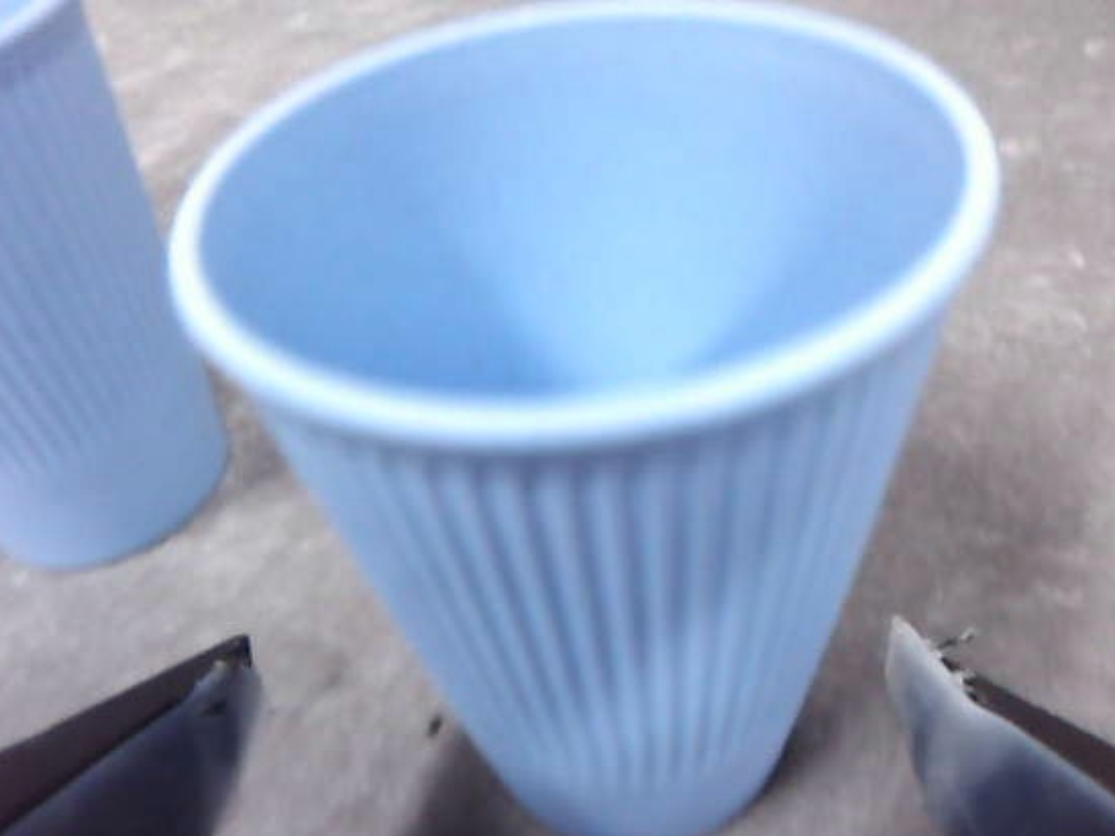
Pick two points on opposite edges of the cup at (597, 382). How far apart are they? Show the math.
True size ~ 7.9 cm
Edge pixels: (177, 216), (882, 496)
Size in the image = sqrt((882 - 177)**2 + (496 - 216)**2) = 759 px
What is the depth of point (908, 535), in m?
0.190
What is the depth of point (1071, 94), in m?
0.311
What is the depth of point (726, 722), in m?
0.118
